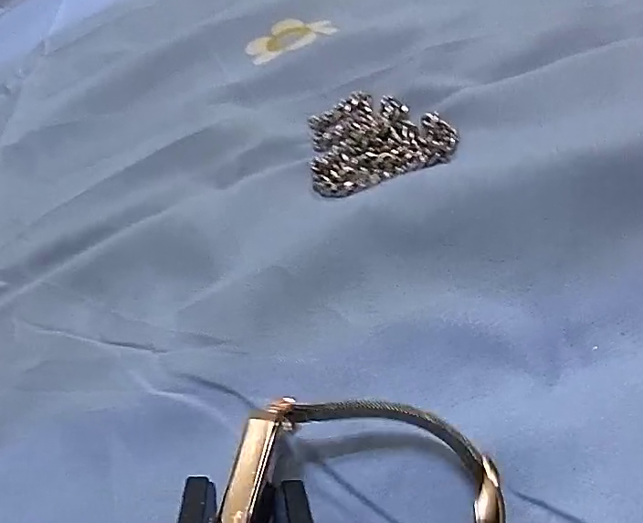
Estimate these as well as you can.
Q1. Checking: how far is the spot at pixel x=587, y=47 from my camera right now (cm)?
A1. ~21.1 cm

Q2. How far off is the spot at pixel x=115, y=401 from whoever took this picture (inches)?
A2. ~6.5 in

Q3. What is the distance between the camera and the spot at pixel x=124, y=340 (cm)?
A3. ~18.4 cm

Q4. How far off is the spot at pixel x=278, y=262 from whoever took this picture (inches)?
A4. ~7.2 in

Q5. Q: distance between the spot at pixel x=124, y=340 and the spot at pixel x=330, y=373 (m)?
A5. ~0.078 m

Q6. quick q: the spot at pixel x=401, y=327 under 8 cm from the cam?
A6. No

